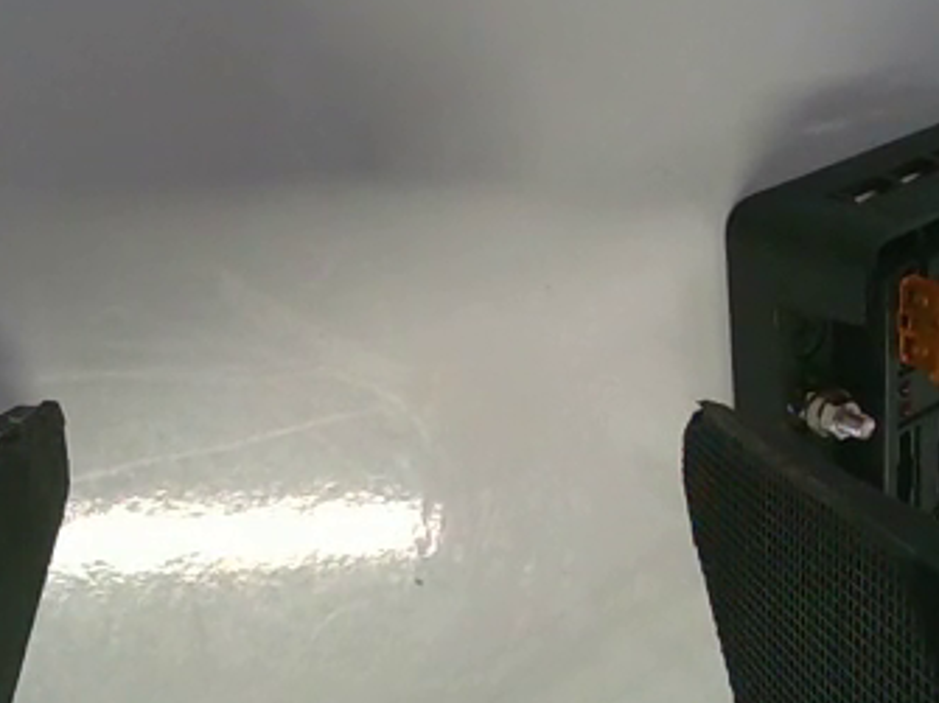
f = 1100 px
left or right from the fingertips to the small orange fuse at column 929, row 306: right
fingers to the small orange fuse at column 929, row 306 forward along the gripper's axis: 4.2cm
